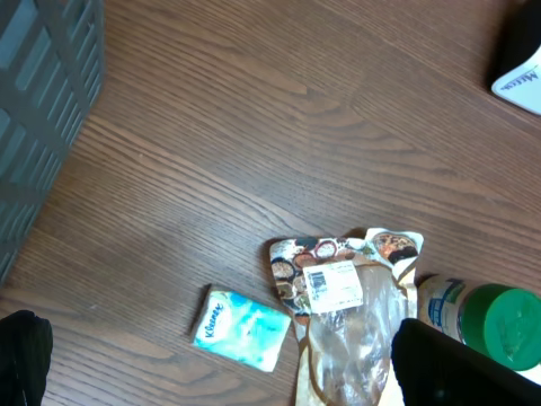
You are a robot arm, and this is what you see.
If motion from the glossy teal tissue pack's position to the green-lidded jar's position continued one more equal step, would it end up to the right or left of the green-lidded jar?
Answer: Right.
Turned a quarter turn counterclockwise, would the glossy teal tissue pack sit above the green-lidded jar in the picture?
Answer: No.
